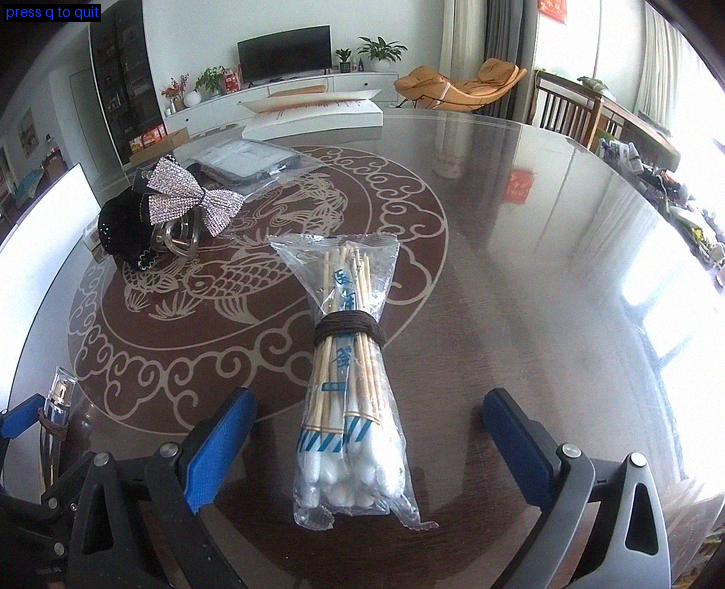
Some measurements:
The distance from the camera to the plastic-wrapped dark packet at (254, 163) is 0.25m.
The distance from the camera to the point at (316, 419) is 0.08m.
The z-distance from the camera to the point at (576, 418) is 0.11m.
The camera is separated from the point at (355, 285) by 0.12m.
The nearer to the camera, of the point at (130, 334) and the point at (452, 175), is the point at (130, 334).
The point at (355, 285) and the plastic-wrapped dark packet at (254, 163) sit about 0.22m from each other.
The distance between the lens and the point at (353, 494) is 0.07m.
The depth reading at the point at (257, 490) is 0.09m.
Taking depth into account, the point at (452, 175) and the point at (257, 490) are 0.29m apart.
